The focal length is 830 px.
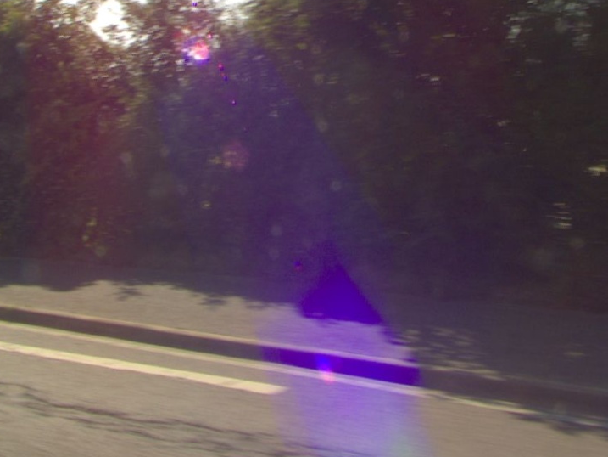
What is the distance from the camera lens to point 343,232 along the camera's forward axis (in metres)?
9.94

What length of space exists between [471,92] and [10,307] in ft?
17.6

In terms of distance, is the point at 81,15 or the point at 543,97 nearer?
the point at 543,97

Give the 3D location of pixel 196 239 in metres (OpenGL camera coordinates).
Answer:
(-1.50, -0.13, -11.46)

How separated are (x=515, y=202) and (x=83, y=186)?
21.2 feet

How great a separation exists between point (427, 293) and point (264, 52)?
349 cm

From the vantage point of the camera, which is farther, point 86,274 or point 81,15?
point 81,15

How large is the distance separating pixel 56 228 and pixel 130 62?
110 inches

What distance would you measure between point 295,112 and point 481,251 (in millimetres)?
2838

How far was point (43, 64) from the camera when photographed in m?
13.4

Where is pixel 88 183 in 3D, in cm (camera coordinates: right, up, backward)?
(-322, 65, -1223)

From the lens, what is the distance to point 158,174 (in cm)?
1165

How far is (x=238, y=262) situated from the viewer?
1051 centimetres

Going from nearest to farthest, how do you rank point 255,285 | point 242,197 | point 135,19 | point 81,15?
point 255,285 < point 242,197 < point 135,19 < point 81,15

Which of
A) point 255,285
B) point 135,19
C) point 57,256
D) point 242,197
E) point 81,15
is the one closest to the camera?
point 255,285

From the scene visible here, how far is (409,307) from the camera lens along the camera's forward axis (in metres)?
8.61

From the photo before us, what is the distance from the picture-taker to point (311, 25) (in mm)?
9353

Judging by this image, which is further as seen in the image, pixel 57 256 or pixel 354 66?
pixel 57 256

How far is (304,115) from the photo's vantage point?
34.7 feet

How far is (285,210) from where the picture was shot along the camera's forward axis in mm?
10464

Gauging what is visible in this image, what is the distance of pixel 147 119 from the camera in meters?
11.5

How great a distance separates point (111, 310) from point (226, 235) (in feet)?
10.3

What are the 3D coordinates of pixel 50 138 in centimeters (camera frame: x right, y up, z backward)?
(-395, 133, -1264)
